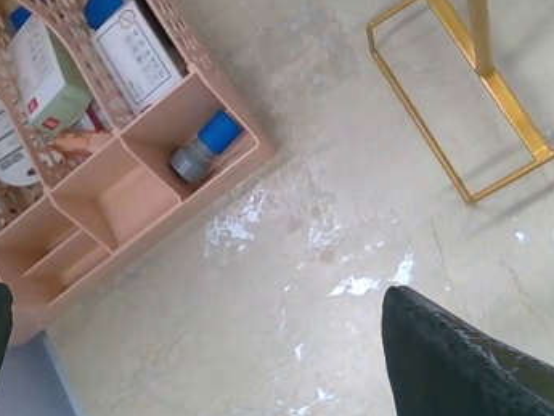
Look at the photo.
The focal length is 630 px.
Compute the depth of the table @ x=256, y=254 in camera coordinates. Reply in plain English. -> From the viewpoint of this photo, the table @ x=256, y=254 is 53.6 centimeters away.
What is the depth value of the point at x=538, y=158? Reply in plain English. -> The distance between the lens and the point at x=538, y=158 is 42.6 centimeters.
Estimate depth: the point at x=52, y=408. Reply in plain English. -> The estimated depth of the point at x=52, y=408 from the camera is 58.7 centimeters.
